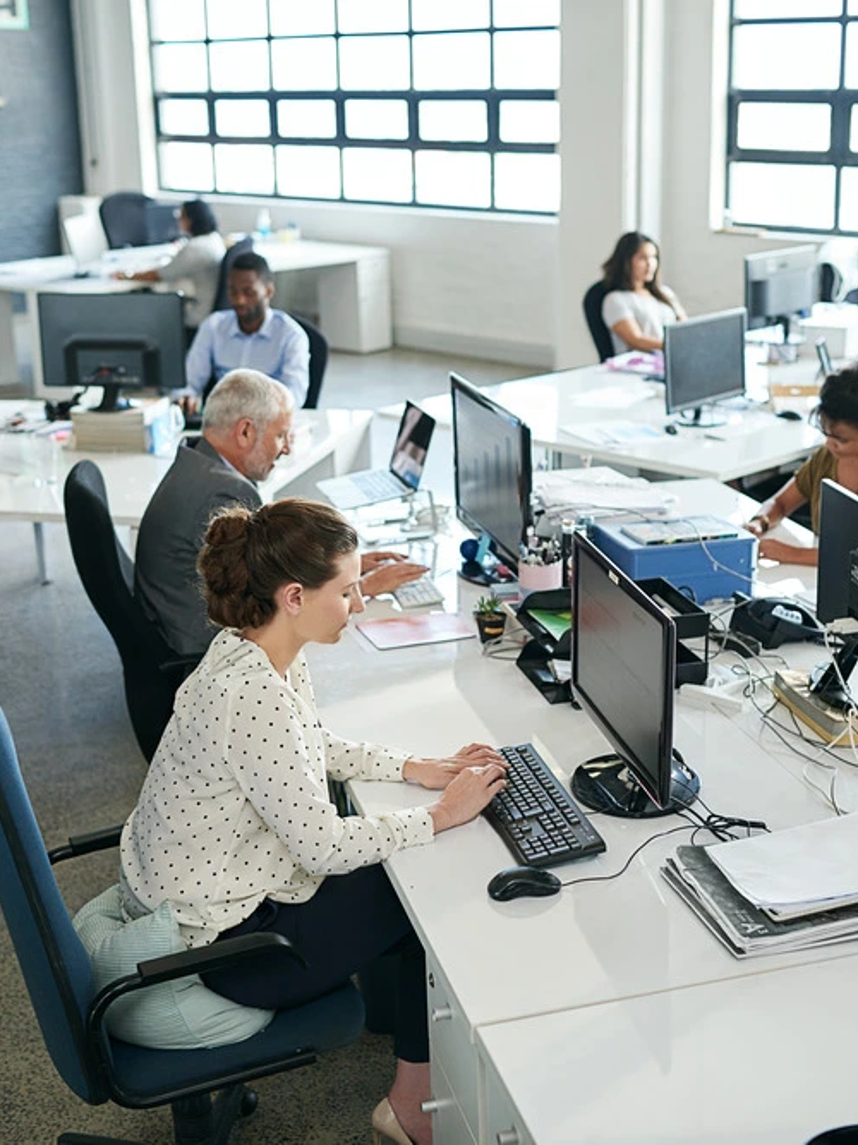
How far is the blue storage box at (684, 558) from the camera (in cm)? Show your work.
Edge pixels: (598, 548), (756, 542)
Actual size ≈ 36.0 cm
Size in the image = √((756 − 598)² + (548 − 542)²) = 158 px
Focal length ≈ 1480 px
Depth = focal length × actual size / size in the image = 1480 × 36.0 / 158 = 337.2 cm
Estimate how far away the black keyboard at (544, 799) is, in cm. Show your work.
Edge pixels: (501, 748), (581, 859)
Actual size ≈ 22.4 cm
Size in the image = √((581 − 501)² + (859 − 748)²) = 137 px
Depth = focal length × actual size / size in the image = 1480 × 22.4 / 137 = 242.0 cm
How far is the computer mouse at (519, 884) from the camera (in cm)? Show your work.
Edge pixels: (486, 889), (560, 880)
Actual size ≈ 11.3 cm
Size in the image = √((560 − 486)² + (889 − 880)²) = 75 px
Depth = focal length × actual size / size in the image = 1480 × 11.3 / 75 = 223.0 cm
